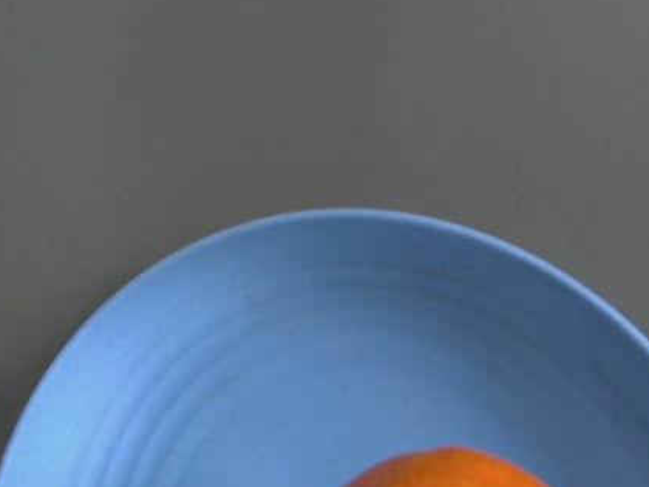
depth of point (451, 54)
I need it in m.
approximately 0.235 m

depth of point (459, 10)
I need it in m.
approximately 0.236 m

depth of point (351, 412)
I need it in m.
approximately 0.228 m

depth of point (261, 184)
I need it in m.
approximately 0.250 m

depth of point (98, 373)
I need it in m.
approximately 0.238 m

